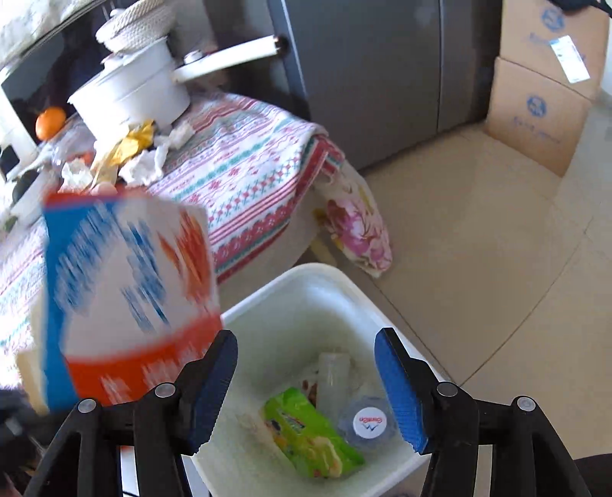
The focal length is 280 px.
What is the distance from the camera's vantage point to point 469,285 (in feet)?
1.681

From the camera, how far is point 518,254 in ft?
1.719

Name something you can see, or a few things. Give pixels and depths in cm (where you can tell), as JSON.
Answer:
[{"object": "green snack bag", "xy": [310, 432]}, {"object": "patterned cloth", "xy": [244, 168], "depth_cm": 32.3}, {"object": "bin", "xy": [325, 275], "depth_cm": 28.6}, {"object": "capped bottle", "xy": [369, 420]}, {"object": "dark fridge", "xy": [382, 64], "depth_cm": 49.9}, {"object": "white pot", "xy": [134, 88], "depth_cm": 36.6}]

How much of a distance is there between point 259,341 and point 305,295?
0.266 ft

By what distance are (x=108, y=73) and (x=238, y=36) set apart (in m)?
0.391

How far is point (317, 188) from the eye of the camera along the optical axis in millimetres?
375

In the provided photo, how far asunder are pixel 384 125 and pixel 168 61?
1.672 feet

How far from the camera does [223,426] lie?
28.6 centimetres

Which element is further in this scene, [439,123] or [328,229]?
[439,123]

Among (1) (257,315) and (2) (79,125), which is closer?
(1) (257,315)

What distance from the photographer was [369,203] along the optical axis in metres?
0.465

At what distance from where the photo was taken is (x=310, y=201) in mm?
413

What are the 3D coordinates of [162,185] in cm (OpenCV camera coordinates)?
(-20.4, -10.0, 35.9)

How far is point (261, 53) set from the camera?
40.9cm

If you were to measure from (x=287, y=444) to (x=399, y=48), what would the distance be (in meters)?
0.780

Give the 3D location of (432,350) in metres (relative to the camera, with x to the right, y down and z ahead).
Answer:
(0.226, 0.170, 0.461)

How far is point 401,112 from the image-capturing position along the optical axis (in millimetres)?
622

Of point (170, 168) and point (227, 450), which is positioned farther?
point (170, 168)
